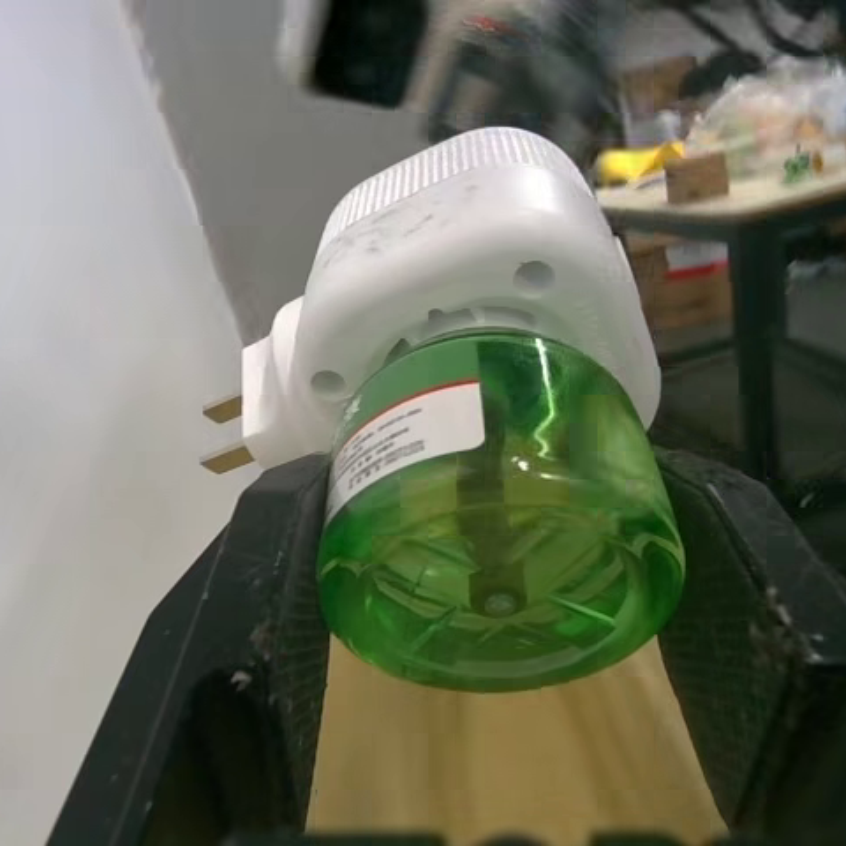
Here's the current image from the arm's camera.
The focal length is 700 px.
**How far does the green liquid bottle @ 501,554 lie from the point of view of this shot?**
7.2 centimeters

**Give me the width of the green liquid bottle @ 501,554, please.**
3.6 centimeters

